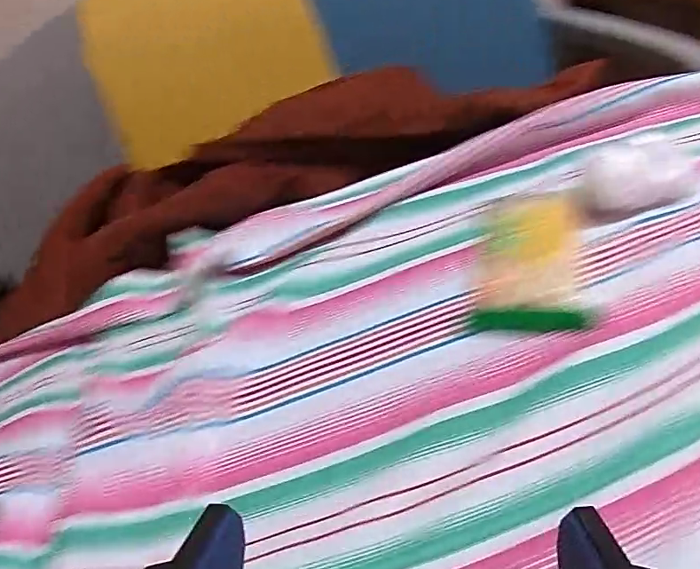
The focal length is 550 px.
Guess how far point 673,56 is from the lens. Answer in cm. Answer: roughly 52.2 cm
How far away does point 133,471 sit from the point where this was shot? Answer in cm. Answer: roughly 23.1 cm
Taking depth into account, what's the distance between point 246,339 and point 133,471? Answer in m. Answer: roughly 0.091 m
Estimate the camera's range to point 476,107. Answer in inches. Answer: roughly 18.2 in
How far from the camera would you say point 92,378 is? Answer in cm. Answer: roughly 31.4 cm
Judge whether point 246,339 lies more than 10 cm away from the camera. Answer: yes
